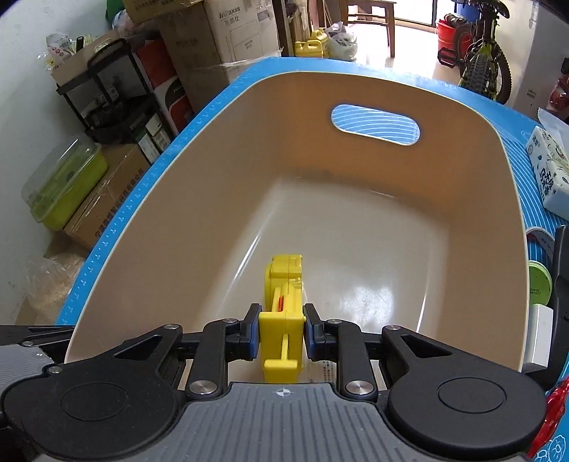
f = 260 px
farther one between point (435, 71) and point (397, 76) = point (435, 71)
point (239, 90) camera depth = 42.2 cm
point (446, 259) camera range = 20.9 cm
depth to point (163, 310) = 17.2 cm
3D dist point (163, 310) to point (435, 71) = 200.7 cm
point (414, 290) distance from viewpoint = 20.8 cm
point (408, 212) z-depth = 24.5 cm
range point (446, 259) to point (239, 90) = 43.7 cm
